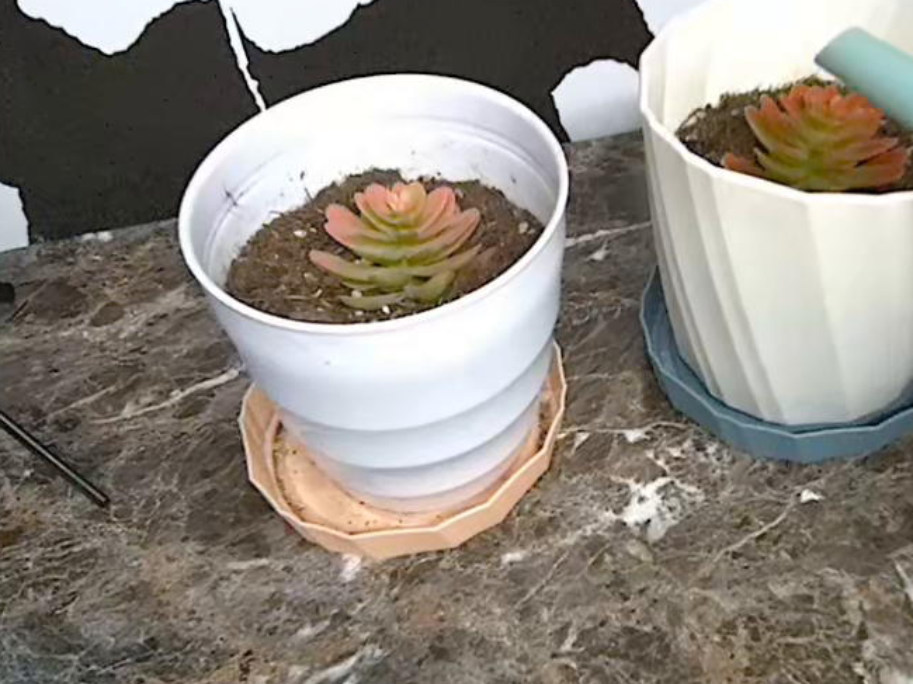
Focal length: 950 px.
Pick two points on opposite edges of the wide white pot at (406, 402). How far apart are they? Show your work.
Physical size ≈ 15.0 cm
Edges: (310, 91), (512, 456)
Size in pixels = √((512 − 310)² + (456 − 91)²) = 417 px
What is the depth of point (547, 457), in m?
0.381
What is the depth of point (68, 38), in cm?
47.1
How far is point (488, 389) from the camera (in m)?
0.320
